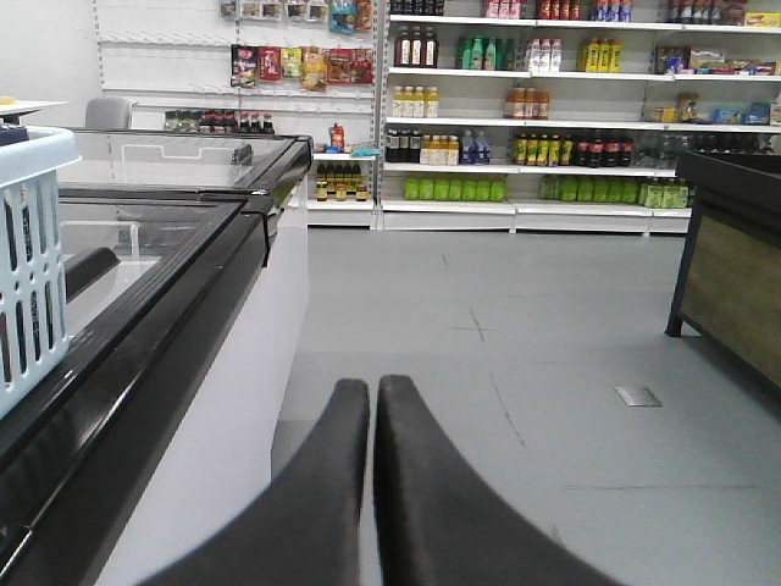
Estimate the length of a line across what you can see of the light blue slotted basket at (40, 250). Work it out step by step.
True size ≈ 16.4 cm
Endpoints: (40, 127), (40, 381)
Size in pixels = 381 - 127 = 254 px
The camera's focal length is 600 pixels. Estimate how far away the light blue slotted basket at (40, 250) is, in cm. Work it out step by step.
Depth = focal length * true size / size in pixels = 600 * 16.4 / 254 = 38.7 cm
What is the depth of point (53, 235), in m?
0.382
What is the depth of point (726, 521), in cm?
150.3
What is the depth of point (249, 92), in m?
4.116
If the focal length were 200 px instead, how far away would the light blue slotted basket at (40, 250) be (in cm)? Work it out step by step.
Depth = focal length * true size / size in pixels = 200 * 16.4 / 254 = 12.9 cm
